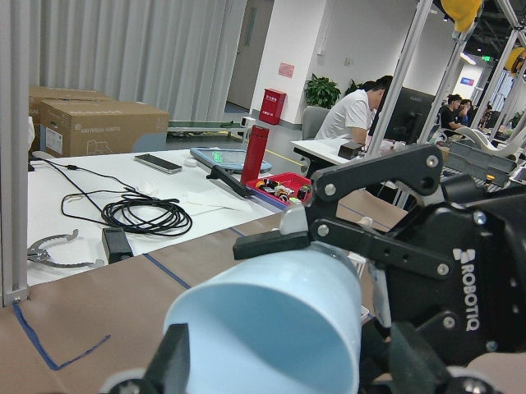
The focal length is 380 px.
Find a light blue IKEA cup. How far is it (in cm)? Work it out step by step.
Location: (274, 326)
Opposite edges: (165, 318), (360, 318)
Span in pixels = 360 − 165 = 195 px
Physical span ≈ 8.4 cm
Depth = focal length × physical span / span in pixels = 380 × 8.4 / 195 = 16.4 cm
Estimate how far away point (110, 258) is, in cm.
78.5
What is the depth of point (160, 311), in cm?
59.4
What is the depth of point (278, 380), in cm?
14.3
